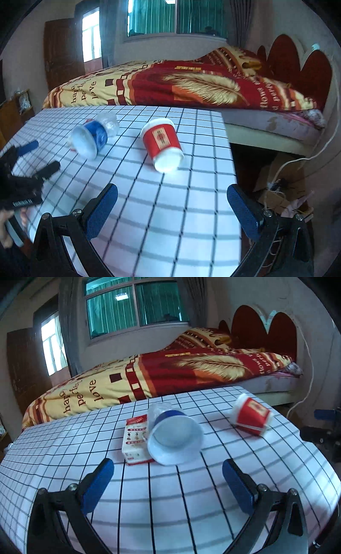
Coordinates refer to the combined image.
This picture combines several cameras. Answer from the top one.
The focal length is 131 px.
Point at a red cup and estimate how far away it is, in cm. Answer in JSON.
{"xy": [163, 144], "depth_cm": 20.9}
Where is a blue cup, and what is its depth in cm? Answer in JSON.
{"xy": [89, 137], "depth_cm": 21.6}
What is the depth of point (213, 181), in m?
0.211
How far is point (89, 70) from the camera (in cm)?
204.3
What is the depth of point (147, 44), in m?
1.484
